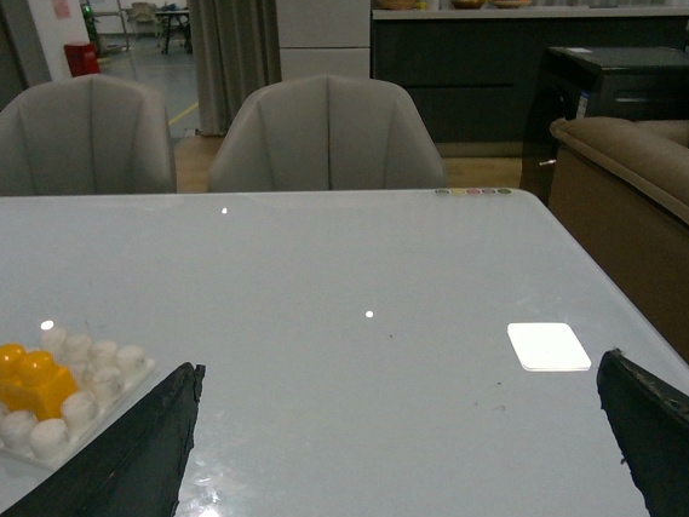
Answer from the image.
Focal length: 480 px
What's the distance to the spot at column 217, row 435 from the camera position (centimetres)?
Roughly 40.8cm

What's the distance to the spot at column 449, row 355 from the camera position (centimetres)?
Roughly 49.7cm

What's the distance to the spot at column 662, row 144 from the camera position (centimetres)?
Roughly 124.2cm

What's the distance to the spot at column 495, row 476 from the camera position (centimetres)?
Roughly 37.7cm

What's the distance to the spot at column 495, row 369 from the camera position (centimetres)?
Roughly 48.0cm

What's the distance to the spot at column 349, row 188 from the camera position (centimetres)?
Roughly 101.3cm

